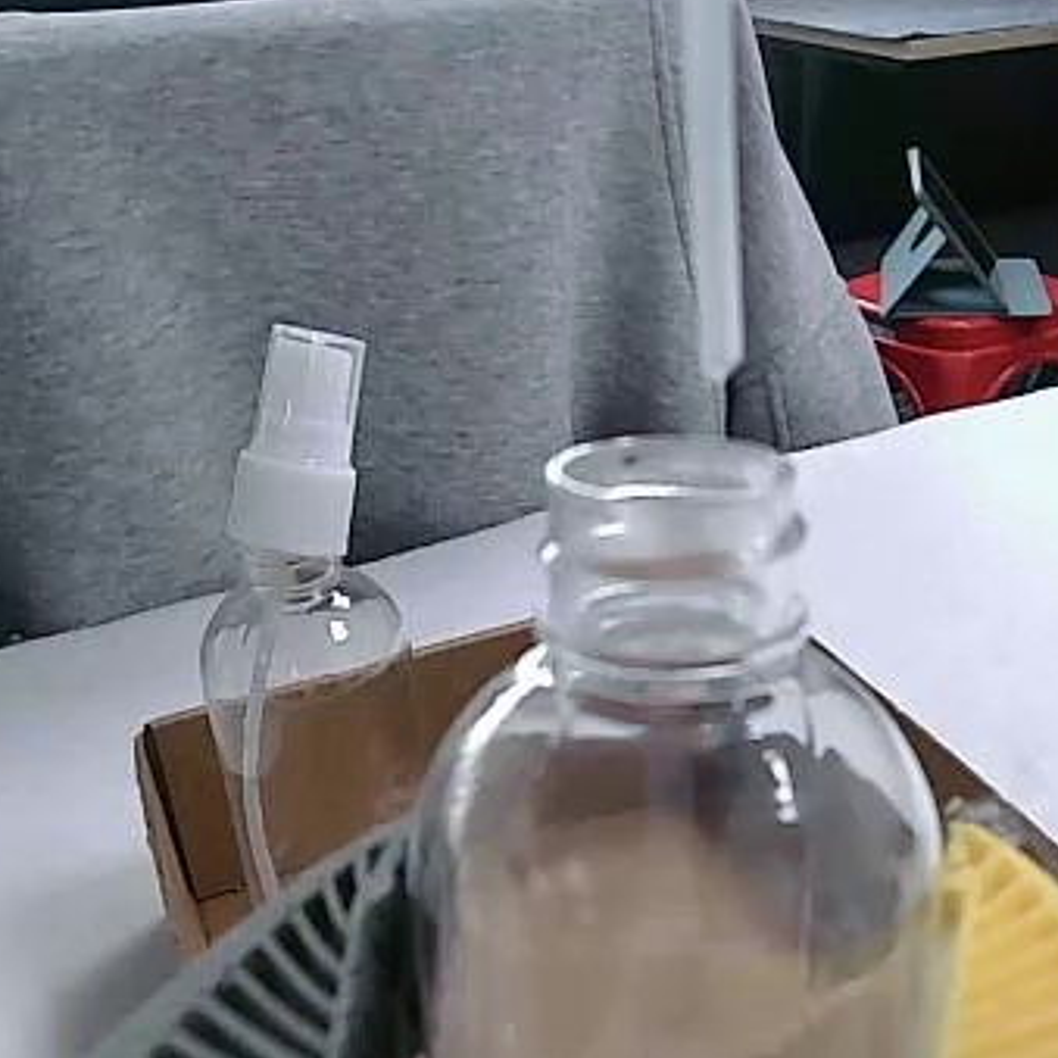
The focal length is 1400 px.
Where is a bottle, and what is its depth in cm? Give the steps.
Pixel: (304, 644)
Endpoints: (211, 621), (387, 597)
Apparent size = √((387 - 211)² + (621 - 597)²) = 178 px
Actual size ≈ 3.7 cm
Distance = focal length · actual size / apparent size = 1400 · 3.7 / 178 = 29.1 cm
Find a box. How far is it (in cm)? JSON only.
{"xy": [185, 809], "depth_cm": 35.3}
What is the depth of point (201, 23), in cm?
45.7
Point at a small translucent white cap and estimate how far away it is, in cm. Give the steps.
Pixel: (298, 482)
Endpoints: (284, 551), (321, 333)
Apparent size = √((321 - 284)² + (551 - 333)²) = 221 px
Actual size ≈ 4.4 cm
Distance = focal length · actual size / apparent size = 1400 · 4.4 / 221 = 27.9 cm
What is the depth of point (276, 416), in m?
0.28
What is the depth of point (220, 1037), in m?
0.09
